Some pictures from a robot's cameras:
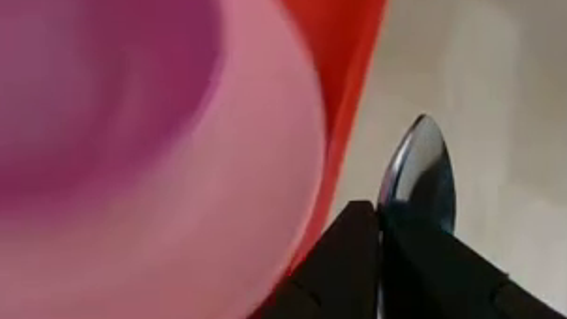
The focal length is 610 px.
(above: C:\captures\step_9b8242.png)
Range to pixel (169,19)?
246 millimeters

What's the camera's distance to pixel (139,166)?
265 millimeters

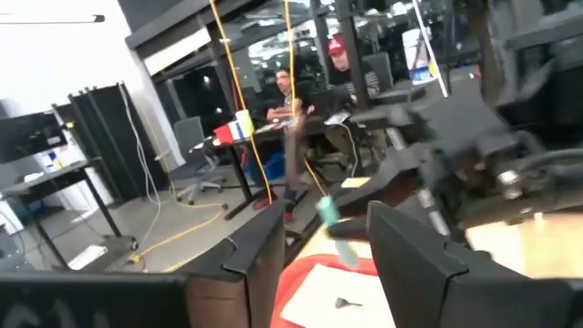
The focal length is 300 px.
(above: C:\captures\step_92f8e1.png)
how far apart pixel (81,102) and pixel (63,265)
2450 millimeters

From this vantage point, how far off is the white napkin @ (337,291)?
484 millimeters

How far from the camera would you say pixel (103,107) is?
4115 millimeters

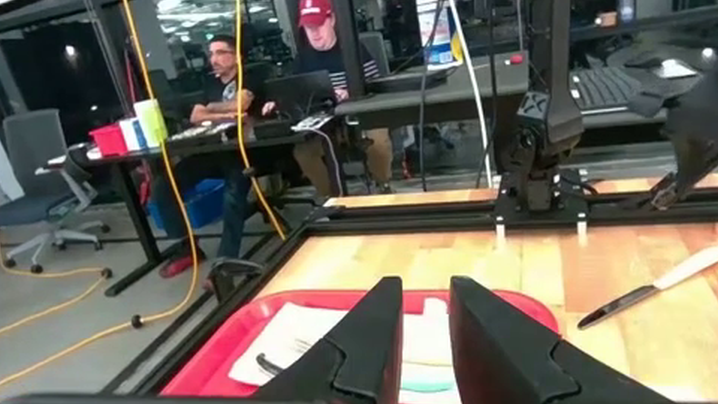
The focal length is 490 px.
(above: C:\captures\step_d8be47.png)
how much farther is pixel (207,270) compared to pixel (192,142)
518 millimeters

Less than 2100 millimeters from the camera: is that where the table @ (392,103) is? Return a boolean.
true

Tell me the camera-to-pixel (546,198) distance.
668 millimeters

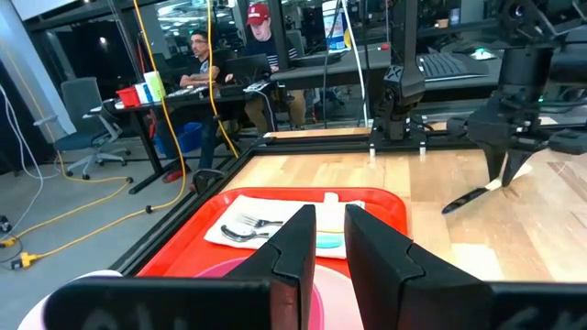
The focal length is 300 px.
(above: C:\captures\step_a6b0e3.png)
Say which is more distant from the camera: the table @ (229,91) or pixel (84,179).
pixel (84,179)

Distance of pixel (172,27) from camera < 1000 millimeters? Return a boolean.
false

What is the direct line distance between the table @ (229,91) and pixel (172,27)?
2049 millimeters

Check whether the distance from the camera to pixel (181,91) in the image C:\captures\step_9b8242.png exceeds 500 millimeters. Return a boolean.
false

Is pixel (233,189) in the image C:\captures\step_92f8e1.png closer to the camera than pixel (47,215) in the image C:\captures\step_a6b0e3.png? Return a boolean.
false

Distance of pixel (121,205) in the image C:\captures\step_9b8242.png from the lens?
259 millimeters

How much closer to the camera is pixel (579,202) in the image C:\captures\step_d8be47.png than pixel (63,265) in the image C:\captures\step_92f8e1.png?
2000 millimeters

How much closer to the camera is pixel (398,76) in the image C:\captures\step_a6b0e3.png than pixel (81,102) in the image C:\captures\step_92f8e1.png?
3478 millimeters

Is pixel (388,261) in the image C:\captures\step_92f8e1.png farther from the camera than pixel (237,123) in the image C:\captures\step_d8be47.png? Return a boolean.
false

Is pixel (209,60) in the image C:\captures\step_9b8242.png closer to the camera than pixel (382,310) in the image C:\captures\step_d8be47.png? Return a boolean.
false

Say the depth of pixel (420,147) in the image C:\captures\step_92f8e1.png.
241 millimeters

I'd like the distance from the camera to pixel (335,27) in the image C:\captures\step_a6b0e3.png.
1230 millimeters

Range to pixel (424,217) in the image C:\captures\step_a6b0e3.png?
452 millimeters

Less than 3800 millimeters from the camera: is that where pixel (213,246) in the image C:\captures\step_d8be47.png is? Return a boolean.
true

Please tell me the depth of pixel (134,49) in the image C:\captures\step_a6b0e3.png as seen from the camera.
3432 millimeters

